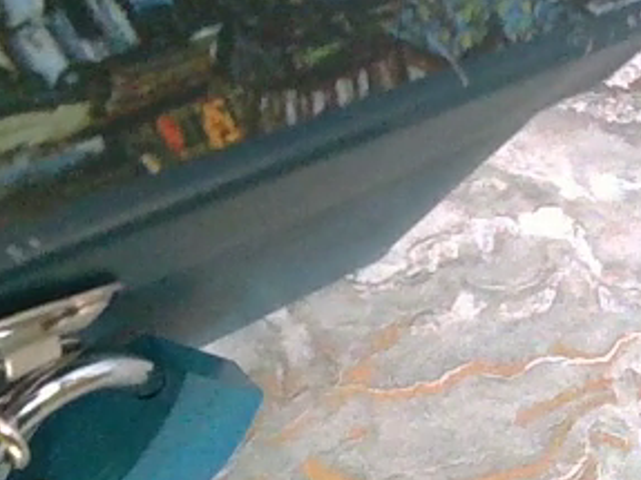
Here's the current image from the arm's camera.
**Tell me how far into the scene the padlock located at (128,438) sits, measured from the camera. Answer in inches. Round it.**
4

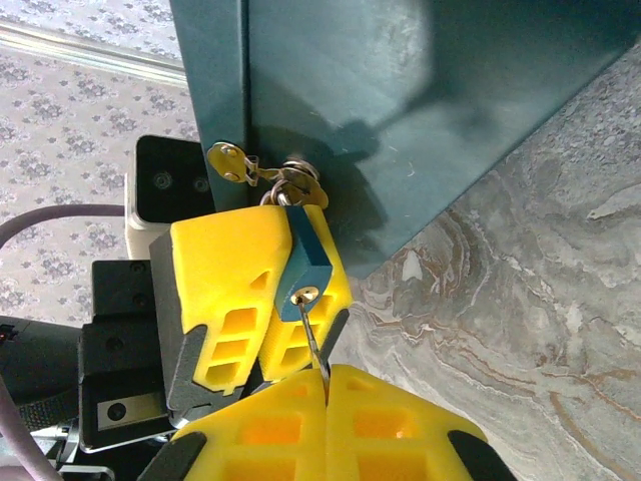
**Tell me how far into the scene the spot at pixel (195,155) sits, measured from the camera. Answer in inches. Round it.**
7

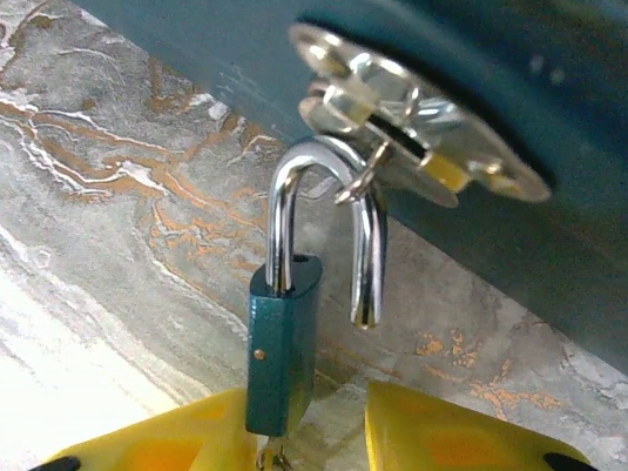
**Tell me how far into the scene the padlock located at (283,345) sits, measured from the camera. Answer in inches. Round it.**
3

